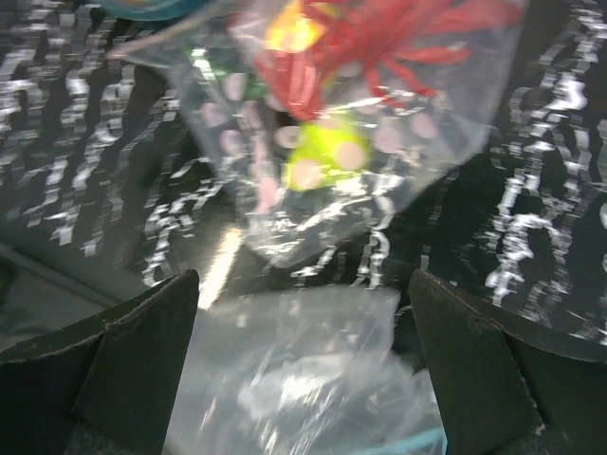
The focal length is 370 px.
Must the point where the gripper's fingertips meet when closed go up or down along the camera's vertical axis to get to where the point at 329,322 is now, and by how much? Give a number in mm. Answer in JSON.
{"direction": "down", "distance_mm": 72}

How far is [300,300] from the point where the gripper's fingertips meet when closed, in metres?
0.236

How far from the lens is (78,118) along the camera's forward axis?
1.434 ft

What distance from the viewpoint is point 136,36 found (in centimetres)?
44.4

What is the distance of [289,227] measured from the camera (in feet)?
1.208

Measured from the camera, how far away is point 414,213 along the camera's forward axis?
0.378 meters

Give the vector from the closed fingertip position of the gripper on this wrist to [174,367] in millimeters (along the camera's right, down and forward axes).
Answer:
(-43, 26, -26)

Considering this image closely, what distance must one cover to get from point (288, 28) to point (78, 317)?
0.370 metres

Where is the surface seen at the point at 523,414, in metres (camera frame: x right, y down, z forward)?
(0.043, 0.037, 0.074)

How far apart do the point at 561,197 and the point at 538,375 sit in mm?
367

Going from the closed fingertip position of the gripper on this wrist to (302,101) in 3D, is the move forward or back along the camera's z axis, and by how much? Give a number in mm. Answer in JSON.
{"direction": "forward", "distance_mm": 171}

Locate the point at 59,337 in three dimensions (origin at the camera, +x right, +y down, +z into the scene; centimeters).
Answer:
(-5.5, 2.4, 8.2)

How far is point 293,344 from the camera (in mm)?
375

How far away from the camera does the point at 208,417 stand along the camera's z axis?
1.226 ft

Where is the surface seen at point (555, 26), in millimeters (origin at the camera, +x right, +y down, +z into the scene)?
(261, -217, 387)

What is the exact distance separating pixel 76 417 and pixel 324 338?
1.034ft

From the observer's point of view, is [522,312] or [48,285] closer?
[522,312]

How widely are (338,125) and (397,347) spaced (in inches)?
8.62

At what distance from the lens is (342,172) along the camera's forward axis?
1.081ft

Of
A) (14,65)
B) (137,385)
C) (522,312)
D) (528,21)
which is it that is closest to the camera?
(137,385)

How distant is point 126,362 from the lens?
9.1 centimetres

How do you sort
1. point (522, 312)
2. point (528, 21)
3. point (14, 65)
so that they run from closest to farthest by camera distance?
point (522, 312)
point (528, 21)
point (14, 65)

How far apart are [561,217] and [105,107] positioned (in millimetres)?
511

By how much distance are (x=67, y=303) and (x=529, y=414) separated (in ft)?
1.503

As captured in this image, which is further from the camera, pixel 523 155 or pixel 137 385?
pixel 523 155

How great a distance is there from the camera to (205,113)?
0.364m
